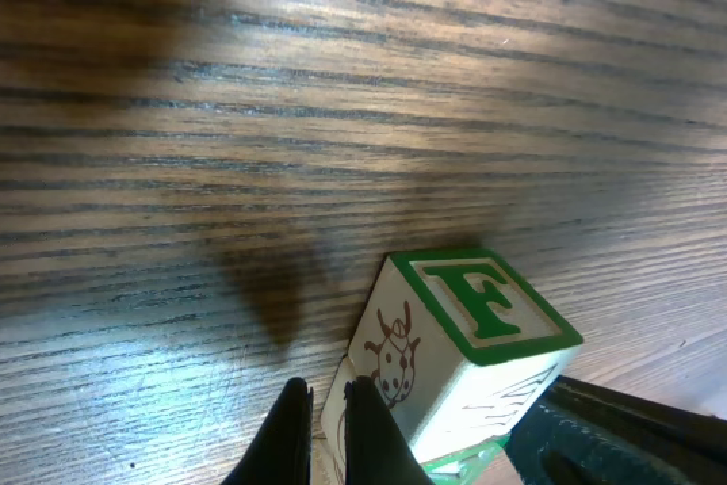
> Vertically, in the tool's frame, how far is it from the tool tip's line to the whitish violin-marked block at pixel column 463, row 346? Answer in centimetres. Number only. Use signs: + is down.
-2.4
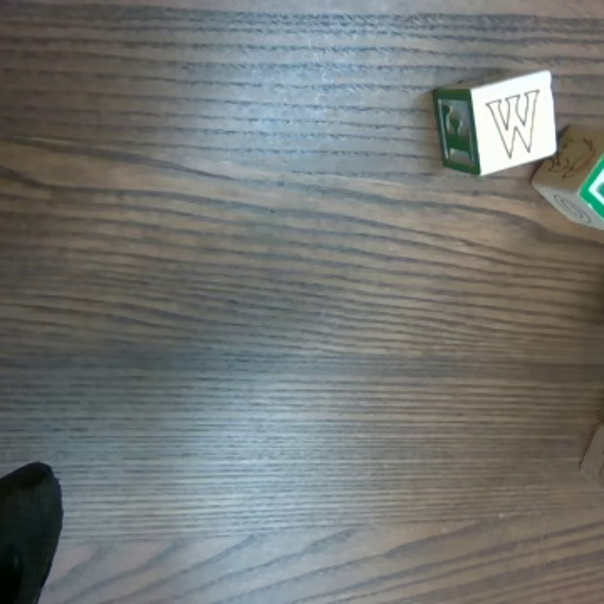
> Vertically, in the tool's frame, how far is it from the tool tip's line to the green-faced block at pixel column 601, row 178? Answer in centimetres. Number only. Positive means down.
-2.5
